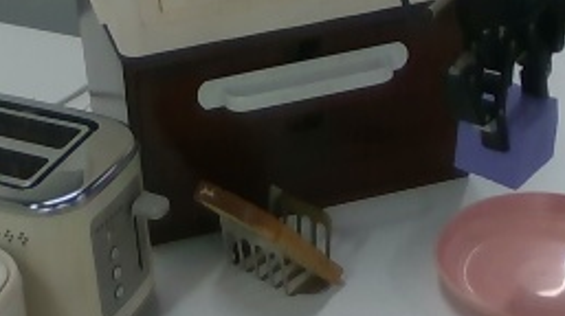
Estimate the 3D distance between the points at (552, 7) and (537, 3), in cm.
7.4
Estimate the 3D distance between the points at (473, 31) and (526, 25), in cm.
5.2
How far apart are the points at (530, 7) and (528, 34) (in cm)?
5.2
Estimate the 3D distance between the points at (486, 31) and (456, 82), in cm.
4.4
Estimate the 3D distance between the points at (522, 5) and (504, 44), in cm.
4.5
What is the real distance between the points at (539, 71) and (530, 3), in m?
0.11
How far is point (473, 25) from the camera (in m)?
1.01
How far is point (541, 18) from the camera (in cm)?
108.6
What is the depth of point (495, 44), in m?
1.03
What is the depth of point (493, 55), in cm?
102.8
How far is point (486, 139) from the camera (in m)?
1.08
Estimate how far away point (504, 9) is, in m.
0.99
